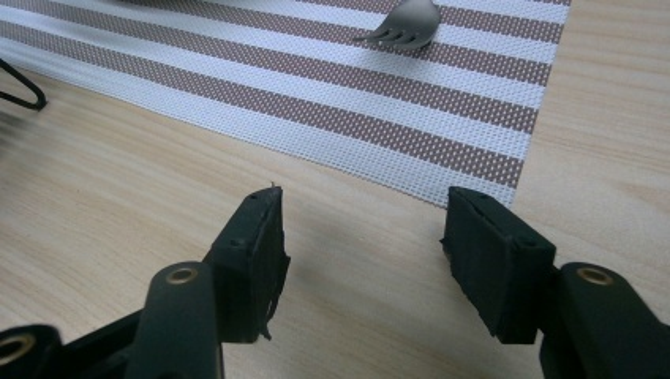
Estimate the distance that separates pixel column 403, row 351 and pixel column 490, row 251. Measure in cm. roughly 4.5 centimetres
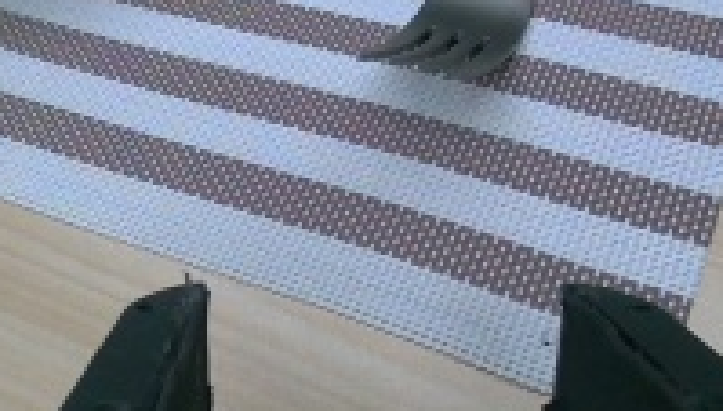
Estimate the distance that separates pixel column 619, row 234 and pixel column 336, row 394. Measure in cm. roughly 6.1 centimetres
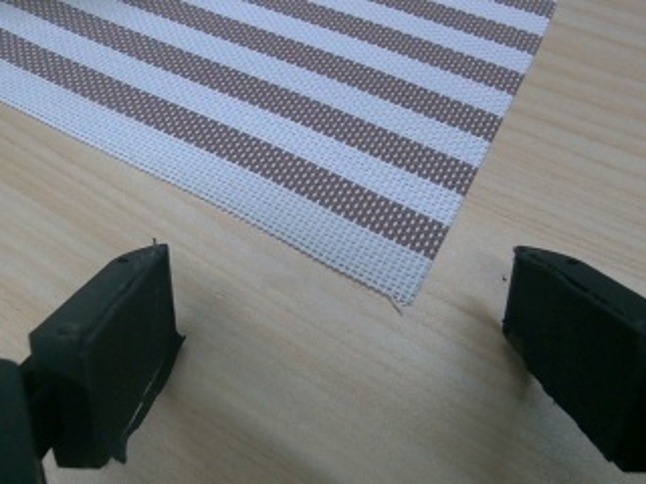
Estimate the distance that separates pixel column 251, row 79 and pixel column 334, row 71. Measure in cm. roughly 2.8 centimetres
